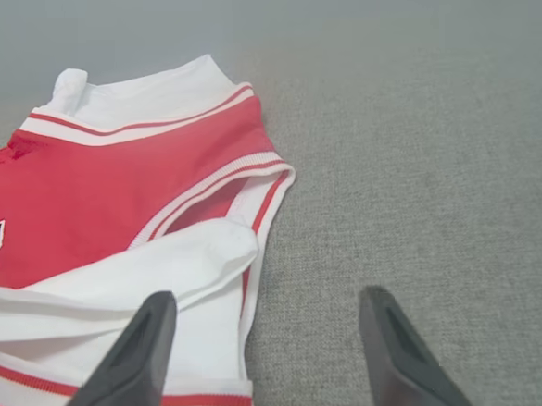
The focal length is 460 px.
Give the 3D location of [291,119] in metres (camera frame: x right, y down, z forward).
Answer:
(0.010, -0.045, 0.255)

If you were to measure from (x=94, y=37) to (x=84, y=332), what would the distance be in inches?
26.72

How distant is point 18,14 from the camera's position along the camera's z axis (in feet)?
2.33

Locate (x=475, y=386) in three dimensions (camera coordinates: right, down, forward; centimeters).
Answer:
(5.9, 5.3, 12.7)

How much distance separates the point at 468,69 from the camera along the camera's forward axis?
9.82 inches

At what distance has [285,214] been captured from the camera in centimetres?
19.7

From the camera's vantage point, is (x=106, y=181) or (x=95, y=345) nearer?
(x=95, y=345)

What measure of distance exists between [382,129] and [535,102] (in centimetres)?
6.8

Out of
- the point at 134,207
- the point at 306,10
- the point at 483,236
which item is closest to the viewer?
the point at 483,236

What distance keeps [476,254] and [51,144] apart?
24.2 centimetres

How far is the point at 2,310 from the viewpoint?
0.15 m

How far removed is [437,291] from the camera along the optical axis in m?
0.15

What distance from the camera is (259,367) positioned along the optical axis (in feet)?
0.48

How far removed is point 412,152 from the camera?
8.16 inches

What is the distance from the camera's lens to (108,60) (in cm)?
74.2

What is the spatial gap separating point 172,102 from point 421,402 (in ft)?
0.87

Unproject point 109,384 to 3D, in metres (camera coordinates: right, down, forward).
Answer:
(-0.028, 0.031, 0.074)

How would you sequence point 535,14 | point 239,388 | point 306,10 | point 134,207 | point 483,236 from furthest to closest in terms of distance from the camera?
point 306,10, point 535,14, point 134,207, point 483,236, point 239,388

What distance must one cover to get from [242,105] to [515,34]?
157 mm

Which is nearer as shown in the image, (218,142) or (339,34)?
(218,142)

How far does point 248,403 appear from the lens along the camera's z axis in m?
0.12

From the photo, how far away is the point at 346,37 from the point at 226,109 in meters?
0.12

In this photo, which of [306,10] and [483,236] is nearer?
[483,236]
